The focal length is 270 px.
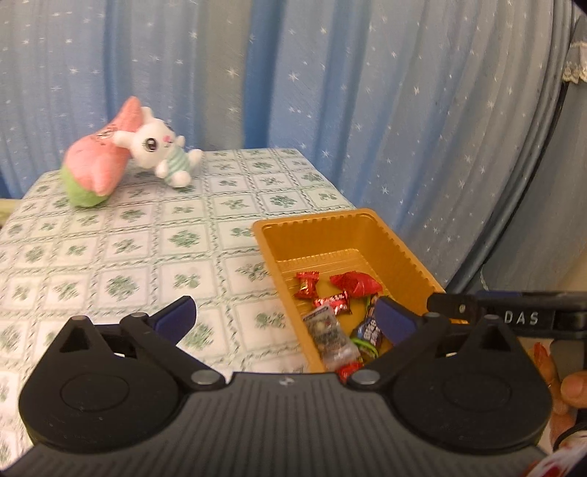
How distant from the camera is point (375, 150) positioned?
2.802 feet

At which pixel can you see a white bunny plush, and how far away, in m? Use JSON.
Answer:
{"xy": [161, 150], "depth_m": 0.485}

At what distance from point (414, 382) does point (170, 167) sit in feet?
1.813

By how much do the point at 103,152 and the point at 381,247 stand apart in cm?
52.9

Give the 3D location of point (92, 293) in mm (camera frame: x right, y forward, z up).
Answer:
(-276, 314, -87)

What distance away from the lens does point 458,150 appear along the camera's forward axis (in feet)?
2.976

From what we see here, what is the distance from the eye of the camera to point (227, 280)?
1.236 feet

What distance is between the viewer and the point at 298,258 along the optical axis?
1.407ft

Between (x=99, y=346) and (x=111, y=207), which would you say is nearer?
(x=99, y=346)

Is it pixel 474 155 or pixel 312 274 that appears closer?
pixel 312 274

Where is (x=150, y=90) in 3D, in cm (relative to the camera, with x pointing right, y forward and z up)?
(-39.9, 65.8, 41.7)

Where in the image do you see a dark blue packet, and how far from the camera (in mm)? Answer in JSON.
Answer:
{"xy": [369, 328], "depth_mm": 321}

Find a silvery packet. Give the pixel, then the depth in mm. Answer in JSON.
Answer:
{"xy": [327, 327], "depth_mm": 304}

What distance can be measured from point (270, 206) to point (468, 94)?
845 millimetres

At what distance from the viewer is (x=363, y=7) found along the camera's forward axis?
0.576 metres

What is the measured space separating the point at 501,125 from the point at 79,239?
133.7 cm

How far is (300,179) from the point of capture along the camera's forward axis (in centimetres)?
63.3

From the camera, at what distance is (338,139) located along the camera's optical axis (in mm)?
857

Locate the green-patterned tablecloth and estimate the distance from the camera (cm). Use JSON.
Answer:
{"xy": [128, 250], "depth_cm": 38.8}

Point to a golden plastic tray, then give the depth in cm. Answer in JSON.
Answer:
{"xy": [400, 250], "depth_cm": 38.2}

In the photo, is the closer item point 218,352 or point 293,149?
point 218,352

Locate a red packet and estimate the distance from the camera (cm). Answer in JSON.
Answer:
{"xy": [358, 283], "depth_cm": 35.2}

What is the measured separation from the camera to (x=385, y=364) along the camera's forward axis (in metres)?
0.064
